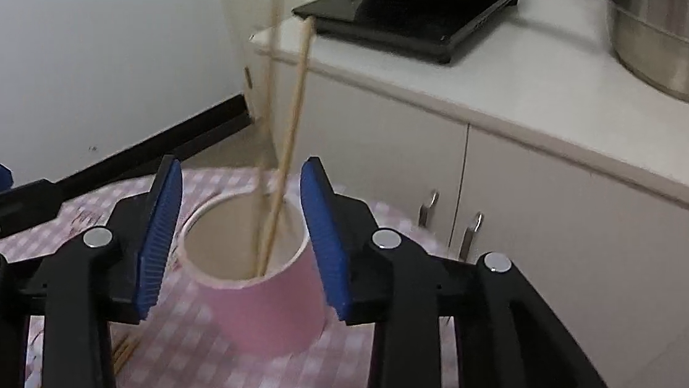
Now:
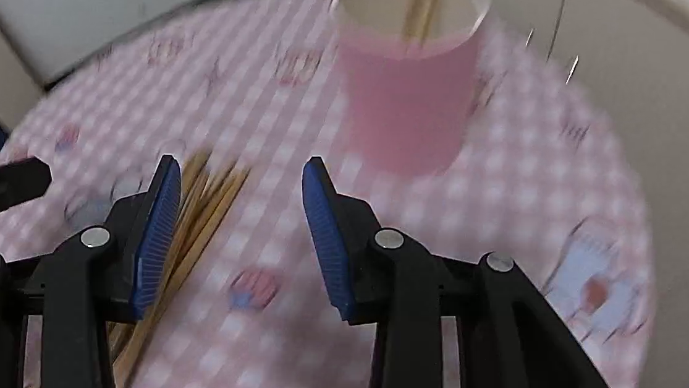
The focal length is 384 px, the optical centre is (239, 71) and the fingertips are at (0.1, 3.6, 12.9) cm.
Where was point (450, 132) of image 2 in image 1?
[306, 321]
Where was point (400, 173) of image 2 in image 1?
[260, 355]
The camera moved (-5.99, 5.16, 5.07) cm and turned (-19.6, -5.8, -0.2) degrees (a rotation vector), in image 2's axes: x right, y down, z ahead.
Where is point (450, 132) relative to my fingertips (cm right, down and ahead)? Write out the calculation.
In image 1: (306, 321)
Lens distortion: too large to triangulate
Depth: about 18.4 cm
Right of the camera: about 11.4 cm
Down from the camera: about 3.3 cm
Offset = (right, down, depth) - fingertips = (11.4, 3.3, 18.4) - (0.1, 3.6, 12.9) = (11.3, -0.3, 5.5) cm
Between the fingers? no
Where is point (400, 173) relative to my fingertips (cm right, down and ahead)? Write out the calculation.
In image 1: (260, 355)
Lens distortion: too large to triangulate
Depth: about 21.1 cm
Right of the camera: about 9.6 cm
Down from the camera: about 6.1 cm
Offset = (right, down, depth) - fingertips = (9.6, 6.1, 21.1) - (0.1, 3.6, 12.9) = (9.5, 2.5, 8.2) cm
Between the fingers? no
